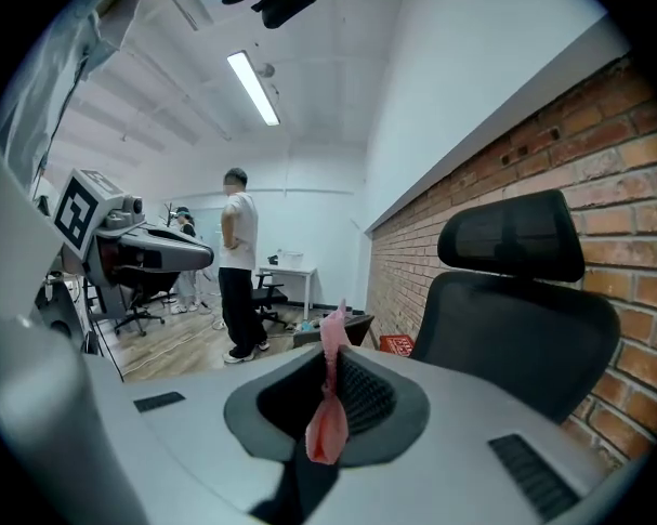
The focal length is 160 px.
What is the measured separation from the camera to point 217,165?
3177 millimetres

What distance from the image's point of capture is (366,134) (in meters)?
2.85

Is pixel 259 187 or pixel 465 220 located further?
pixel 259 187

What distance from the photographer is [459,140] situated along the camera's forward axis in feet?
1.33

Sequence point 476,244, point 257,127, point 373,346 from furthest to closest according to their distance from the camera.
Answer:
1. point 257,127
2. point 373,346
3. point 476,244

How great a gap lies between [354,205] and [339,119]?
1.74m

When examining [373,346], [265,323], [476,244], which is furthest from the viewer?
[265,323]

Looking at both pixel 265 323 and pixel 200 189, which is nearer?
pixel 265 323

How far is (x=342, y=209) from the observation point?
305.2 centimetres

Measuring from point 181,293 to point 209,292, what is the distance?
118.2 centimetres

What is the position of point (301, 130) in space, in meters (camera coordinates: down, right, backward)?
(-2.853, -0.593, -2.925)

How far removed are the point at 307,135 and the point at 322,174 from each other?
1.04 meters

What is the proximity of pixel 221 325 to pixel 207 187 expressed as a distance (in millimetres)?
3327

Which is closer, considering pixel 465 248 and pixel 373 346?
pixel 465 248

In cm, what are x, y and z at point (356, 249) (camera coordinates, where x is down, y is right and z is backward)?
(-24.7, 53.6, -306.1)

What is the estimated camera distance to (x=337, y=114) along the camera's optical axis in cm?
239.3

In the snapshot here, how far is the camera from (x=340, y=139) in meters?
2.97

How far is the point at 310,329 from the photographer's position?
206.4 cm

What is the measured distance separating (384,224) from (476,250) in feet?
5.93

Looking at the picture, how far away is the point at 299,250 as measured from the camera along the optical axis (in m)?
3.15

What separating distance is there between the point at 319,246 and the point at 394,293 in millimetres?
1942

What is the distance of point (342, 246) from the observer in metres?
3.08

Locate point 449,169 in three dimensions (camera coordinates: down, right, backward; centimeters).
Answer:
(-43.4, 56.3, -59.0)
